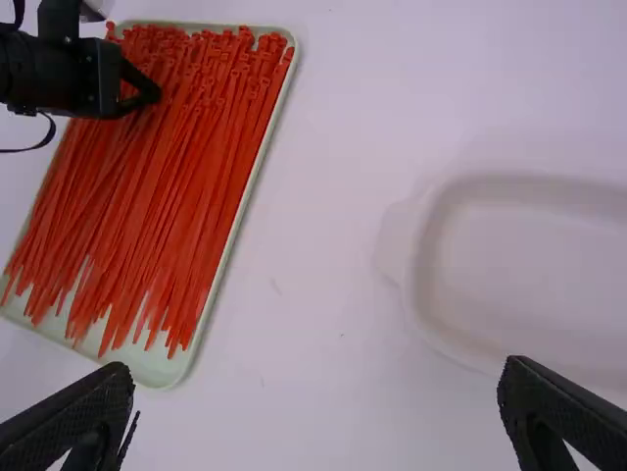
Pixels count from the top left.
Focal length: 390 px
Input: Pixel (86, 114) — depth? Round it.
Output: 34 centimeters
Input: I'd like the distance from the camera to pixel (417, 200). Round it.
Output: 28 centimeters
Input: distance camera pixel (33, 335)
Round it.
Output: 40 centimeters
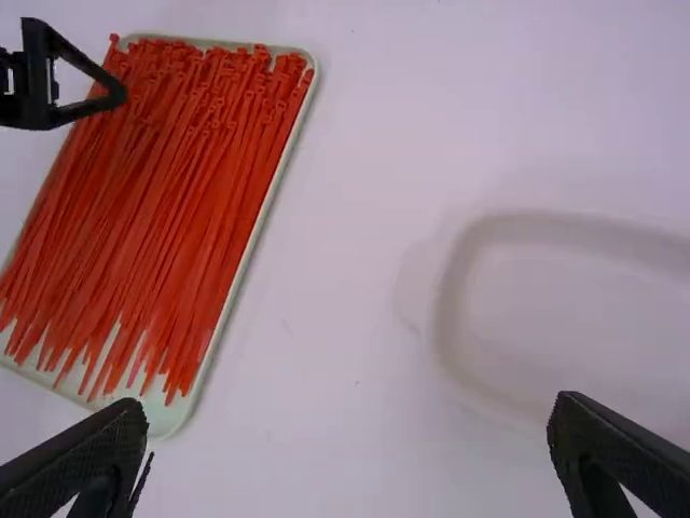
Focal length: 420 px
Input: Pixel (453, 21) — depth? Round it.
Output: 38 centimeters
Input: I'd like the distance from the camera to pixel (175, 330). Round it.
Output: 36 centimeters
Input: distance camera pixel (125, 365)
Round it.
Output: 37 centimeters
